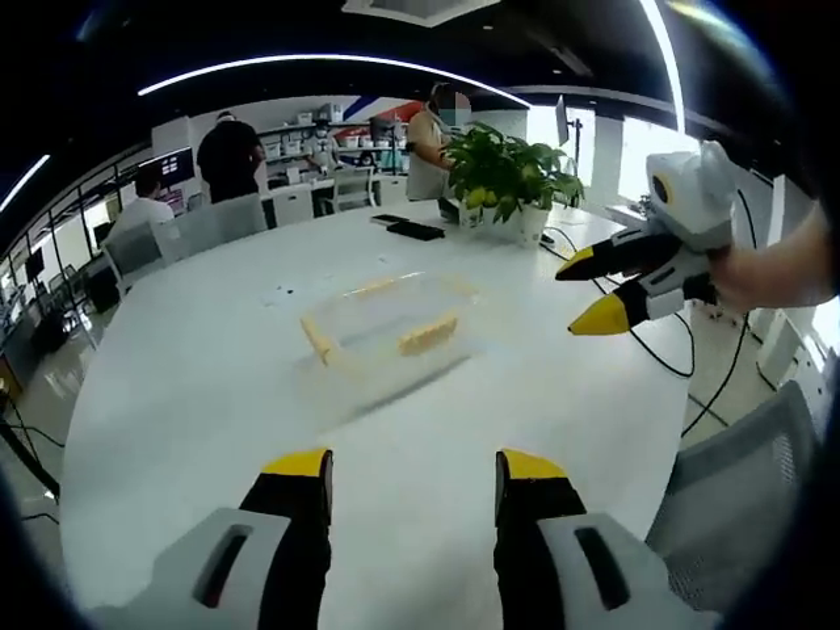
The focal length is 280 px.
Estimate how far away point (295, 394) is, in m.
0.266
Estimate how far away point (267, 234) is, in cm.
83.0
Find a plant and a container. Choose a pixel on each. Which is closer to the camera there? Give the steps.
Plant: pixel (500, 169), depth ≈ 57.8 cm
Container: pixel (362, 331), depth ≈ 35.3 cm
Compare the depths: 35.3 < 57.8
Closer to the camera: container
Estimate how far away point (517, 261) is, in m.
0.582
